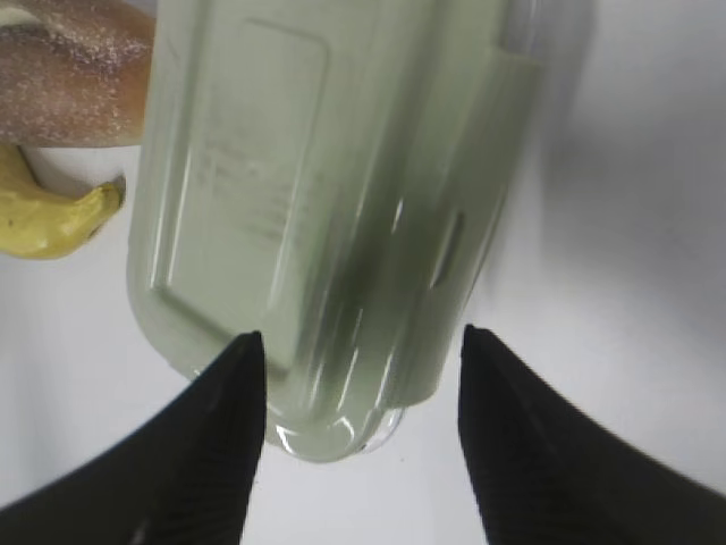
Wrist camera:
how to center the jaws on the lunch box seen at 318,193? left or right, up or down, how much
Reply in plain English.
Correction is 10 millimeters left and 30 millimeters up.

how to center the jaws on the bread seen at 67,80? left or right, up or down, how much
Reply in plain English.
Correction is 105 millimeters left and 46 millimeters up.

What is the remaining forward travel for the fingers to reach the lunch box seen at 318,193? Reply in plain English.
Estimated 31 millimeters.

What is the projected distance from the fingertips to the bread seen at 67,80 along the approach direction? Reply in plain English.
The bread seen at 67,80 is 116 millimeters ahead.

